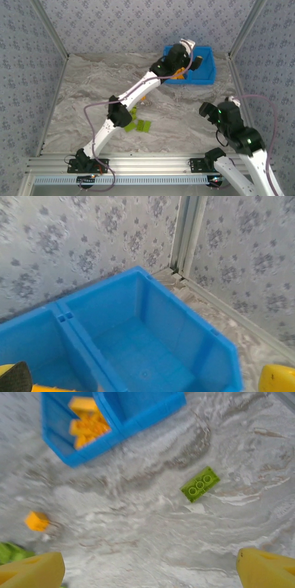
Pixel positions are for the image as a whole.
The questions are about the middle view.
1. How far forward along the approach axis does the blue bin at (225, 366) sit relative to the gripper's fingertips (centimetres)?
16.7 cm
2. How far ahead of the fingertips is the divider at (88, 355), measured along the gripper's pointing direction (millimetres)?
145 mm
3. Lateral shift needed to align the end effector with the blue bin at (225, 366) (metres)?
right 0.112 m
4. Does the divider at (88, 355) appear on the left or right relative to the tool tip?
left
